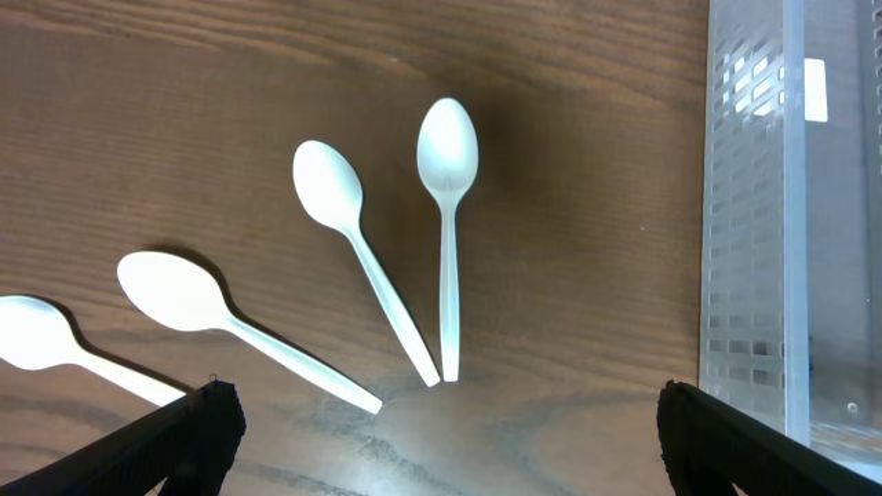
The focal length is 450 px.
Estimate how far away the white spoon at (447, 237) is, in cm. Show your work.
Real span ≈ 17.0 cm
Edges: (447, 98), (447, 380)
Apparent span = 380 − 98 = 282 px
Depth = focal length × real span / apparent span = 450 × 17.0 / 282 = 27.1 cm
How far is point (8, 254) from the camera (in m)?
0.265
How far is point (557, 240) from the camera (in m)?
0.275
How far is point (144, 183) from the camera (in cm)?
27.5
